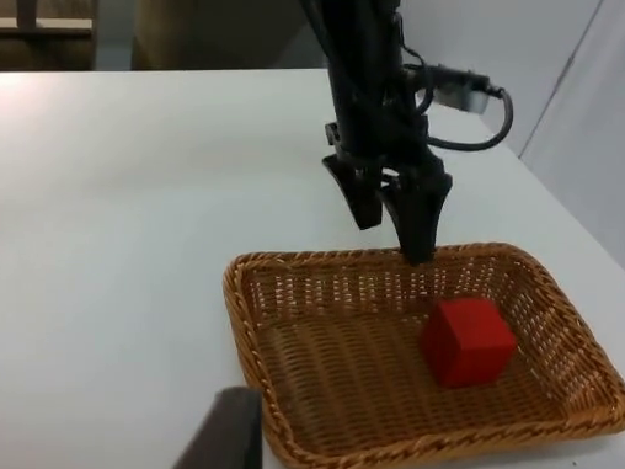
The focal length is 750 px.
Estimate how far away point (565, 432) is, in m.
0.544
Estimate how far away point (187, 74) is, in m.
0.904
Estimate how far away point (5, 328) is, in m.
0.574
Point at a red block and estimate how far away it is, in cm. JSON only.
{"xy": [469, 344], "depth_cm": 57.6}
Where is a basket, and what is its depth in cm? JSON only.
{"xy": [326, 324], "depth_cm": 63.3}
